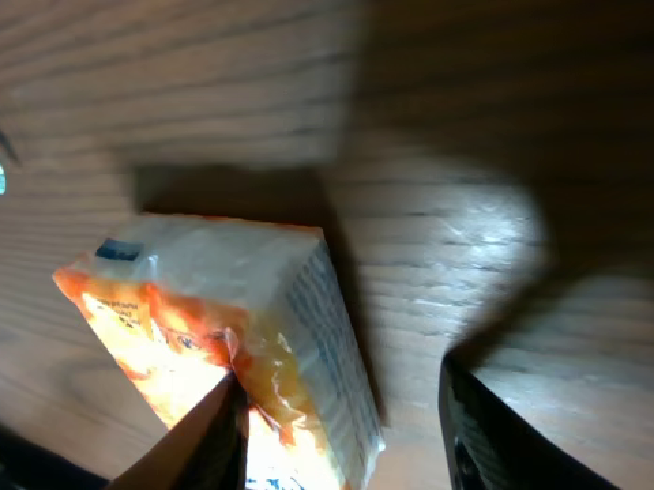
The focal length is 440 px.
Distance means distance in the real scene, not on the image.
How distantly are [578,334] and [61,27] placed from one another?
0.103 m

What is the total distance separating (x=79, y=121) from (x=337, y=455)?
0.087m

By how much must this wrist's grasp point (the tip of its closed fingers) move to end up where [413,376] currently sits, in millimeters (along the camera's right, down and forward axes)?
(19, -5, 5)

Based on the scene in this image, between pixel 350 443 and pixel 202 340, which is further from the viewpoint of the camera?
pixel 350 443

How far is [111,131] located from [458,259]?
71 mm

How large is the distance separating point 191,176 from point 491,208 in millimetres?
56

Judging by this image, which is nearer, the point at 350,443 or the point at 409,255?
the point at 409,255

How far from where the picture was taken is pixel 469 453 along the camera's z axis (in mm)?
75

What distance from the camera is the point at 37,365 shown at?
0.726ft

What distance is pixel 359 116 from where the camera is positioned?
0.065 m

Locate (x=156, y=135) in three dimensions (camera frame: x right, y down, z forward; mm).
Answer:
(-32, -21, 84)

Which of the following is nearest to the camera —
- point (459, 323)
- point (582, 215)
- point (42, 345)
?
point (582, 215)

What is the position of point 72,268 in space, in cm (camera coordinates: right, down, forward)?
(-5.1, 0.5, 8.9)

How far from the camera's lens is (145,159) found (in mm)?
90

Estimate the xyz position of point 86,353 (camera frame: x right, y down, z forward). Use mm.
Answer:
(-97, 44, 179)

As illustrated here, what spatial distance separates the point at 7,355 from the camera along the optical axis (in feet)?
0.763

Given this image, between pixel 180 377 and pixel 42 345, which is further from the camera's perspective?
pixel 42 345

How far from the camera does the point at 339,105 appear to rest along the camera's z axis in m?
0.065

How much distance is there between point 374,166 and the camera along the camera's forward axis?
0.227ft

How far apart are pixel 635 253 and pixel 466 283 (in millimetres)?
25

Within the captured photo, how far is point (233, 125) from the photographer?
2.95 inches

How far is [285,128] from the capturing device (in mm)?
71

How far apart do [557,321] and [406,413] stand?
0.051 m

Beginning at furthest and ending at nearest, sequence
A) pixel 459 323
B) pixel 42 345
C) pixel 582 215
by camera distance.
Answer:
pixel 42 345
pixel 459 323
pixel 582 215

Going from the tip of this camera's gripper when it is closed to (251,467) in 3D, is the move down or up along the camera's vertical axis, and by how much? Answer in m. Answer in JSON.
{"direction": "down", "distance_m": 0.017}

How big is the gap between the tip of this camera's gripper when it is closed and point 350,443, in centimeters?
1.1

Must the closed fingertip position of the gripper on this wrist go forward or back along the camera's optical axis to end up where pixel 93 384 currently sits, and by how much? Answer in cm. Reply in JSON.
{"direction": "forward", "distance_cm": 10.9}
